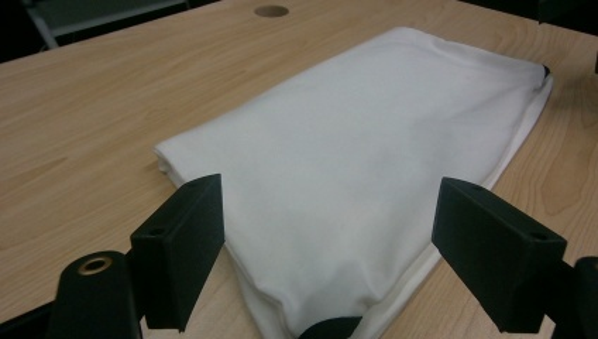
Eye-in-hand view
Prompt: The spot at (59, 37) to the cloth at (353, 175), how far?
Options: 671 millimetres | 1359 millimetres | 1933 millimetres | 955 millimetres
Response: 1933 millimetres

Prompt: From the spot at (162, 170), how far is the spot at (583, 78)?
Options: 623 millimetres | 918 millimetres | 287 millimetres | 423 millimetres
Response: 423 millimetres

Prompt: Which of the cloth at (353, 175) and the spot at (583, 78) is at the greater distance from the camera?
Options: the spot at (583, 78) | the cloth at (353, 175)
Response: the spot at (583, 78)

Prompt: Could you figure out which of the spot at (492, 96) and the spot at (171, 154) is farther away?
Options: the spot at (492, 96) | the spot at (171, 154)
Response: the spot at (492, 96)

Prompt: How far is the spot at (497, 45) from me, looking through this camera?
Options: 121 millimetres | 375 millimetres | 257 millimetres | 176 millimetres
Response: 375 millimetres

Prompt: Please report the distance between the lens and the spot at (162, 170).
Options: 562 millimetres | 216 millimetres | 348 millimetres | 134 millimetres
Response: 216 millimetres

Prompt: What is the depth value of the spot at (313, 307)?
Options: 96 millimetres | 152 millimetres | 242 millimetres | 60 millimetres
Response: 152 millimetres

